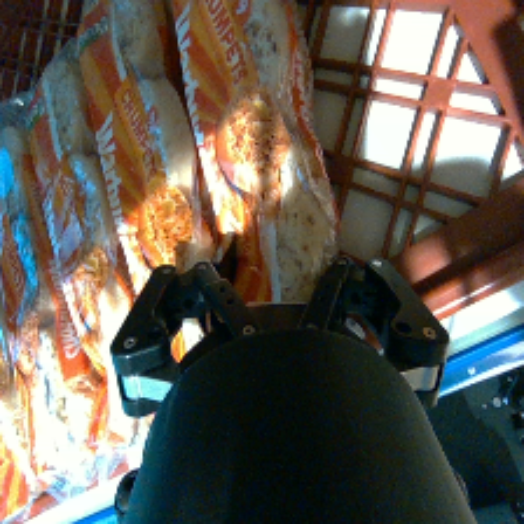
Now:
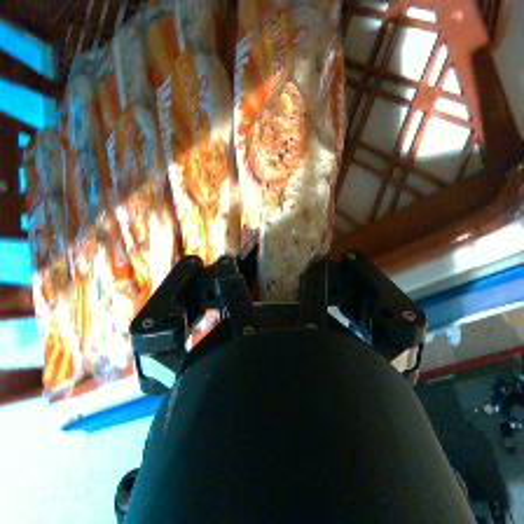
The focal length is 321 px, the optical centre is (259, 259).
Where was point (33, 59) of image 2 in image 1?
out of view
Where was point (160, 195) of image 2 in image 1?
[111, 265]
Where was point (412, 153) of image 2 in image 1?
[428, 167]
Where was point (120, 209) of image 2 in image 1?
[65, 285]
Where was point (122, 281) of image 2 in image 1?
[76, 377]
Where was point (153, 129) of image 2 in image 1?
[97, 182]
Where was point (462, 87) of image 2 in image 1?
[484, 74]
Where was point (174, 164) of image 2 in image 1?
[124, 225]
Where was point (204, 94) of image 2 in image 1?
[154, 131]
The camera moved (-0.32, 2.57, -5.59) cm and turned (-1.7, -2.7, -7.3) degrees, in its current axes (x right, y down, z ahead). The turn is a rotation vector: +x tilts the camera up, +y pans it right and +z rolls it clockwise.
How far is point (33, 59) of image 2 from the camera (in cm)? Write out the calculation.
Same point in image 1: out of view, so can't triangulate
Depth by eye ≈ 49.3 cm
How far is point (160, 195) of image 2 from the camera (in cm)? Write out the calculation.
Same point in image 1: (111, 265)
Lens distortion: too large to triangulate
Depth by eye ≈ 27.3 cm
